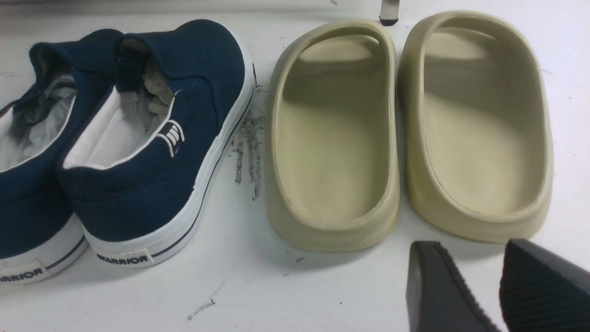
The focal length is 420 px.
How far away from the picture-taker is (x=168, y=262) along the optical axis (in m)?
0.267

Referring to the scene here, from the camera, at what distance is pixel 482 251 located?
259 millimetres

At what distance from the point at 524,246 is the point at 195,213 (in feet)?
0.677

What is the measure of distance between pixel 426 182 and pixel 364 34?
0.417 ft

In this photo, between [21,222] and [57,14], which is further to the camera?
[57,14]

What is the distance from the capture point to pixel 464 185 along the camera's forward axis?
0.899 ft

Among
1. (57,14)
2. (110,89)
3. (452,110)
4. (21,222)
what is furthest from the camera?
(57,14)

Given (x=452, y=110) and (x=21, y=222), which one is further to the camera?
(x=452, y=110)

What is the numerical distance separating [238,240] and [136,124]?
0.108m

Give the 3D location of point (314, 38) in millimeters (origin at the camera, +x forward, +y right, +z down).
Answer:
(313, 14, -98)

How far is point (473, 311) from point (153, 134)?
19.7 centimetres

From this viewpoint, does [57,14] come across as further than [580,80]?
Yes

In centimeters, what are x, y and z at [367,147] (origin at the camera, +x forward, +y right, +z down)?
(30.3, 5.3, -1.6)

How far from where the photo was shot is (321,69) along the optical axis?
345mm

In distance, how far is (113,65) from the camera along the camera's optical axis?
0.284 meters

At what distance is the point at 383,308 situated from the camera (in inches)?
9.31

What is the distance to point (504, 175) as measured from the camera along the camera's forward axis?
0.915 feet

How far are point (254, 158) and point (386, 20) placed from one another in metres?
0.263

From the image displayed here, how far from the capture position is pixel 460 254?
25.9 centimetres

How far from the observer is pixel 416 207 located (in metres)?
0.277

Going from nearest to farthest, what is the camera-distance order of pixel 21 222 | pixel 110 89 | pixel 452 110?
pixel 21 222 → pixel 110 89 → pixel 452 110

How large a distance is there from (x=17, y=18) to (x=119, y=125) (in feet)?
1.325

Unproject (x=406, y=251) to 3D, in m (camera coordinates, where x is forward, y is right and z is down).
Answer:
(0.263, 0.070, 0.051)
